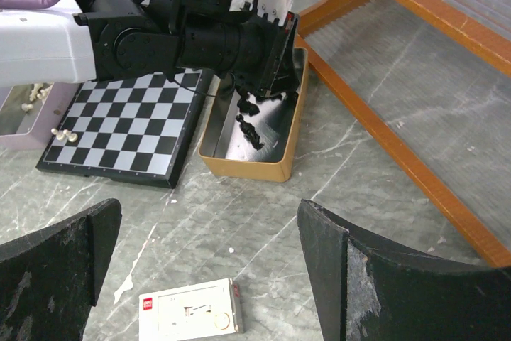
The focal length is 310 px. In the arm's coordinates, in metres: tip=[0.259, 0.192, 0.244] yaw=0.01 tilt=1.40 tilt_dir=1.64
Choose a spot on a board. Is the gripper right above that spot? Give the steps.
Board: at (131, 117)
Where the gripper would land: (278, 286)
Offset right in the picture ≈ -0.220 m
Offset up in the picture ≈ 0.276 m
Picture right, in the arm's axes = (cos(yaw), sin(yaw)) = (cos(0.01), sin(0.01)) = (1.000, 0.010)
Picture up, in the arm's axes = (-sin(yaw), cos(yaw)) = (-0.010, 1.000)
Move = offset right × picture right + offset up × picture up = -0.220 × (1.000, 0.010) + 0.276 × (-0.010, 1.000) = (-0.223, 0.274) m
Goal = tip + move = (0.259, 0.192) + (-0.223, 0.274) = (0.036, 0.466) m
Distance to move = √((-0.223)² + 0.274²) = 0.353 m
Lined up (within 0.02 m)? 0.353 ≥ 0.02, so no
